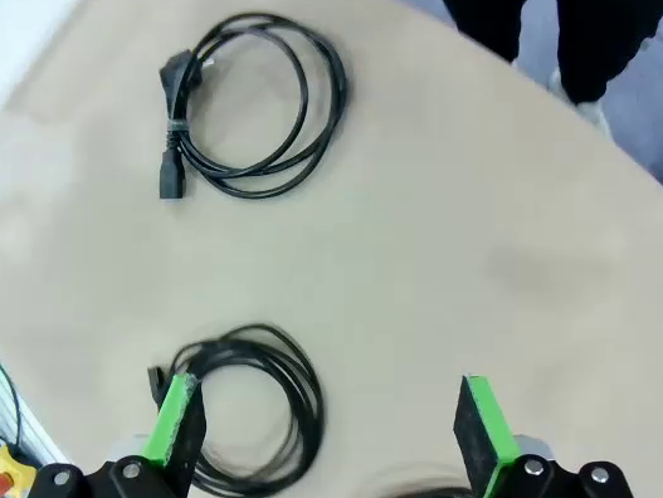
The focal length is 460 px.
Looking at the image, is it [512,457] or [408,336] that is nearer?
[512,457]

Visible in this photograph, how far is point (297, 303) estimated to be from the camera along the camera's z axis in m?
0.38

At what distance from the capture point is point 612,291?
316 mm

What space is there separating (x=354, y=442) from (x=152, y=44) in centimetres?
44.7

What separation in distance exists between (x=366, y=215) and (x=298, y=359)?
0.13m

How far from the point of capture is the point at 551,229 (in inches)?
13.06

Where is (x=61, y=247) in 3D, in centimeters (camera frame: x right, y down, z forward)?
(-30.1, -0.5, 44.7)

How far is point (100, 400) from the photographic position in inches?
16.53

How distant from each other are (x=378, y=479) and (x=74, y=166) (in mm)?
448

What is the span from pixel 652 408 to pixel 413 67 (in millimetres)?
354

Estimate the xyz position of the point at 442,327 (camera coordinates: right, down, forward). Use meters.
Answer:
(0.087, 0.061, 0.347)

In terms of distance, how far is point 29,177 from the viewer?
1.542 ft

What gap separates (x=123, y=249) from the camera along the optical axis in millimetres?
424

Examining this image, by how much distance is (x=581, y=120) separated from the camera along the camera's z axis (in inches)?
12.99

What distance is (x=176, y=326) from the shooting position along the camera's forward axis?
0.40 metres

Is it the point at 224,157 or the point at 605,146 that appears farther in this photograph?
the point at 224,157

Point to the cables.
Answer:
[245,413]

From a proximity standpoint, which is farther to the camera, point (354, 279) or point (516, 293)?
point (354, 279)
